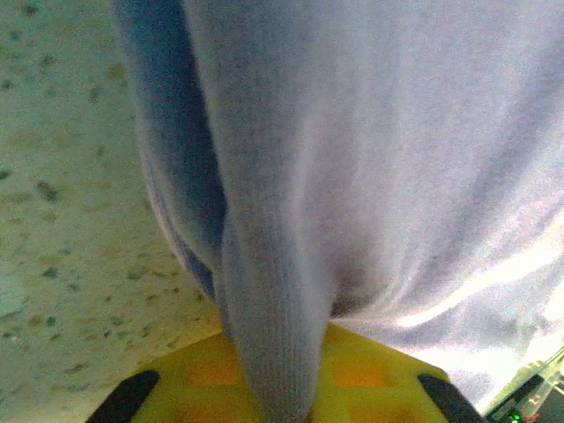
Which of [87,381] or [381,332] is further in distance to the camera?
[381,332]

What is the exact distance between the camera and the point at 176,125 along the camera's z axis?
5.7cm

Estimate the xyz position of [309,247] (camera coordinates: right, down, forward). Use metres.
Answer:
(0.006, 0.008, 0.071)

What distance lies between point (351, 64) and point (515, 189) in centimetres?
8.9

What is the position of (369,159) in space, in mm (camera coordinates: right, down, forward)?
(19, -11, 76)

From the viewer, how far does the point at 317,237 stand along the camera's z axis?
0.074 meters

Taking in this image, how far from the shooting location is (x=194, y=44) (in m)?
0.053

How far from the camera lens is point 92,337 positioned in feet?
0.221

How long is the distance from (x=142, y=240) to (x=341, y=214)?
0.136 feet

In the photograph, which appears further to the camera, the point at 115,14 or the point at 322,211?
the point at 322,211

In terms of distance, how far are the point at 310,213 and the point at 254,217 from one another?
1.3 cm

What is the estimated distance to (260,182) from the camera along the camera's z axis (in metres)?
0.061

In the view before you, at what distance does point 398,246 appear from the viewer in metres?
0.095

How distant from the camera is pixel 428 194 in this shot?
98 millimetres

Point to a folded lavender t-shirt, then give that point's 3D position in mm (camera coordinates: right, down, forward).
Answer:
[370, 159], at (20, -11, 76)

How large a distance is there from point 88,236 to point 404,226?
0.076m

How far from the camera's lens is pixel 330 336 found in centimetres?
7.8
